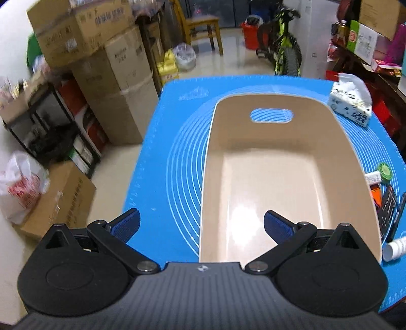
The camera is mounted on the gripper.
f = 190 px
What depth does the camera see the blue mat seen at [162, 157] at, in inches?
Roughly 15.2 inches from the viewpoint.

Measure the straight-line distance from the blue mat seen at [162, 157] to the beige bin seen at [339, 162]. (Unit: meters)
Approximately 0.329 meters.

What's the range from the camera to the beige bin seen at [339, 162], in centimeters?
Its depth is about 23.1 centimeters.

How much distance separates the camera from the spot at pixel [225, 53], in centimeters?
That's 185.7 centimeters.

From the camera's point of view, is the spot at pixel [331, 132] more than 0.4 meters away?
No

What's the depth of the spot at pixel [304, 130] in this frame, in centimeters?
It's roughly 32.0 centimeters from the lens.

